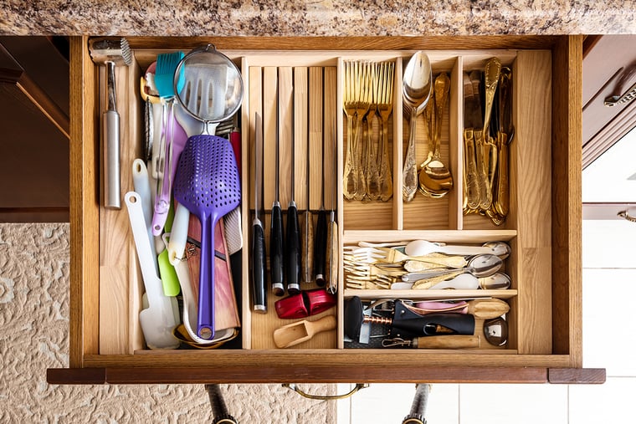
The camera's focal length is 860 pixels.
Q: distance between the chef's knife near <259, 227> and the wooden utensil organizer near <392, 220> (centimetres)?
20.3 centimetres.
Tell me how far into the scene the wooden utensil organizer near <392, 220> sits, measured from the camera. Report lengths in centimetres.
128.1 centimetres.
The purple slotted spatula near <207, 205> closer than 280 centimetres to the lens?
Yes.
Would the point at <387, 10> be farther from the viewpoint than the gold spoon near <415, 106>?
No.
